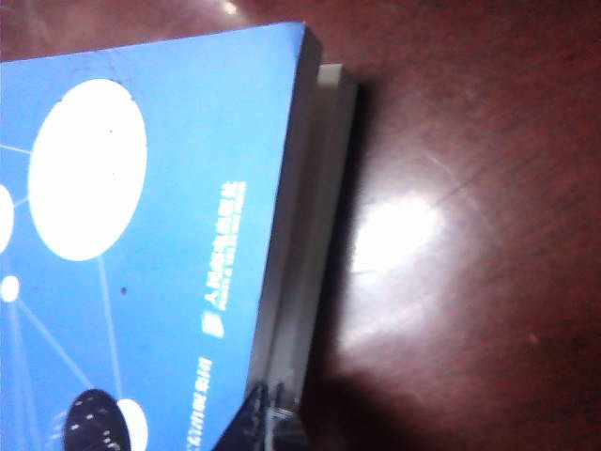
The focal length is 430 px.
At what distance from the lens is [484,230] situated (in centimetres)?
10.5

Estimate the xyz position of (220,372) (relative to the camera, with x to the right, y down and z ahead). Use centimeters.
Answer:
(-2.2, 3.8, 10.9)

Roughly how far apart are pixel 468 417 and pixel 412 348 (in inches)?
0.77

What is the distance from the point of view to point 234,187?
0.11 meters

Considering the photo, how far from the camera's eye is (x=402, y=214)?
0.11m

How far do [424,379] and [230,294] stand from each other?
0.173 ft

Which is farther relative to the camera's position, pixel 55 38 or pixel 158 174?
pixel 55 38

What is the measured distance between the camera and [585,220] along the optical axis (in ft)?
0.31

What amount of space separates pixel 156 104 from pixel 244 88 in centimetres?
3.3

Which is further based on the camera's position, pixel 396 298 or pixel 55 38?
pixel 55 38

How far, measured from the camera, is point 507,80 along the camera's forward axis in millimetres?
107

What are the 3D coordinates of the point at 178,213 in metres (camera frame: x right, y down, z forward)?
(-0.034, -0.003, 0.116)

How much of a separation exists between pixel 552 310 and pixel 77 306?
0.14 meters

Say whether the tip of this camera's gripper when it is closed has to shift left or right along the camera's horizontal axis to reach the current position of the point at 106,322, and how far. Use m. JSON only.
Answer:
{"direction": "left", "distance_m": 0.052}

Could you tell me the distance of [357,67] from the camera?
12.7 centimetres

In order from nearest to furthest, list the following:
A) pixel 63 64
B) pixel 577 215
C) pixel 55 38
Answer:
1. pixel 577 215
2. pixel 63 64
3. pixel 55 38

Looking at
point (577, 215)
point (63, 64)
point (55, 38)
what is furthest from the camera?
point (55, 38)

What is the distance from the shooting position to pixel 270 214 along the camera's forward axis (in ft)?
0.33

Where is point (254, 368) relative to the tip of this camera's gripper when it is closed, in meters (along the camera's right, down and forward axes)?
(-0.004, -0.001, 0.012)

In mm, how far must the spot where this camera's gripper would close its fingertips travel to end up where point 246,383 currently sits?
13

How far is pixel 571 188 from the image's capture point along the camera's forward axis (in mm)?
97

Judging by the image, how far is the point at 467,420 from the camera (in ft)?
0.33

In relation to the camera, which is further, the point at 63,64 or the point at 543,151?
the point at 63,64

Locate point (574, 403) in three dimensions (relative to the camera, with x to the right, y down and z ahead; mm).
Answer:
(58, 38, 92)

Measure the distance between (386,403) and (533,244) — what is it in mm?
53
